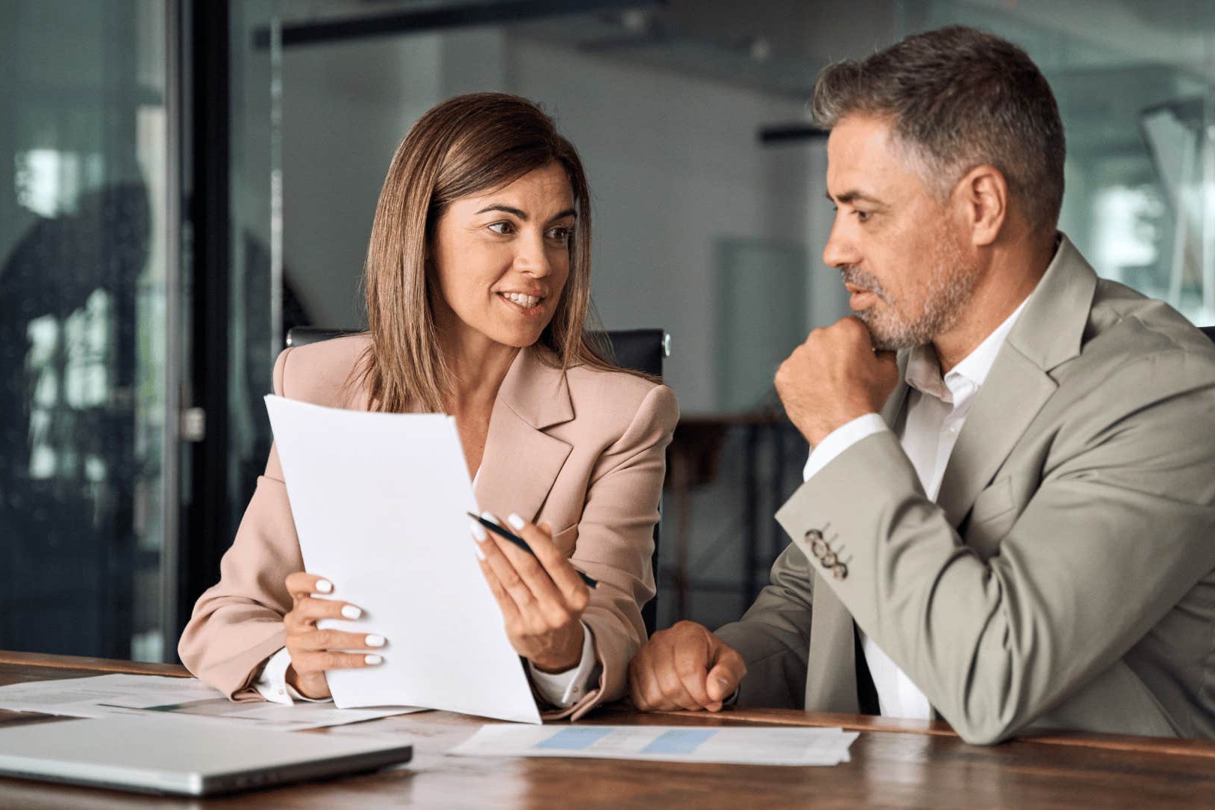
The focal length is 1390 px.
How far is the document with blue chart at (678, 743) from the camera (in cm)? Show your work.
Edges: (462, 741), (850, 746)
Real size ≈ 29.9 cm
Apparent size = sqrt((850 - 462)^2 + (746 - 741)^2) = 388 px
Depth = focal length * real size / apparent size = 1390 * 29.9 / 388 = 107.1 cm
